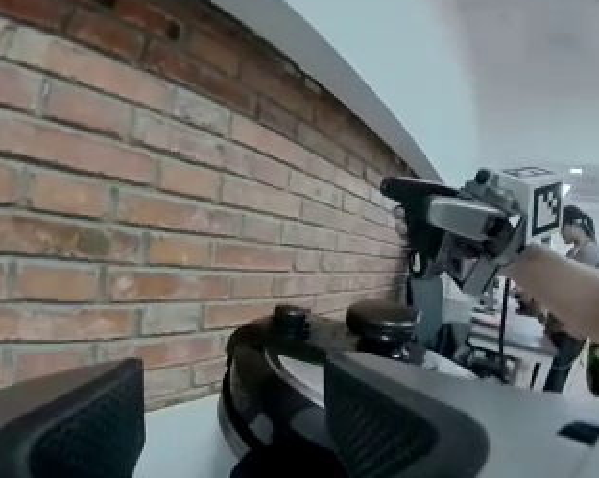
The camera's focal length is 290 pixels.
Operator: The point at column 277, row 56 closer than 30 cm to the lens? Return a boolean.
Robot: false
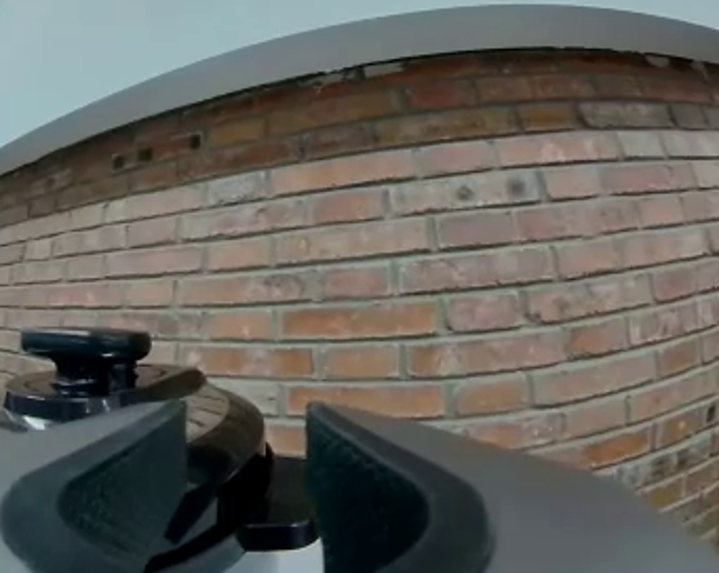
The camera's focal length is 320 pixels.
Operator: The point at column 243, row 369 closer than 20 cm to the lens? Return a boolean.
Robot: false
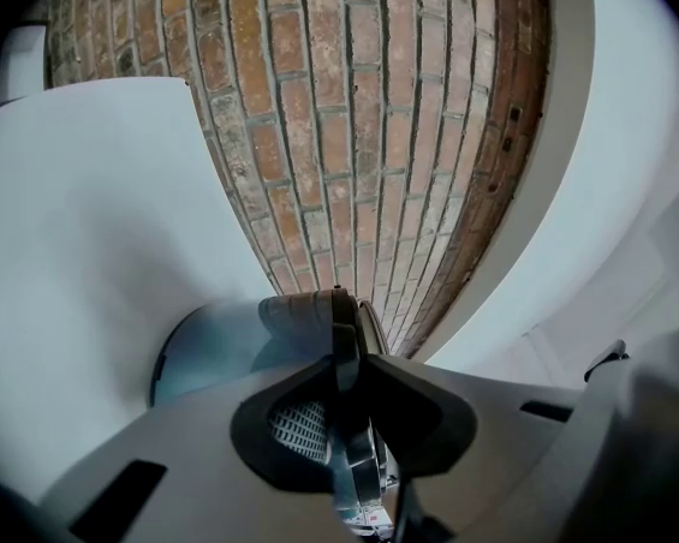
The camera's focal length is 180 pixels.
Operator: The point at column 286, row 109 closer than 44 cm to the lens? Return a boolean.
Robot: true
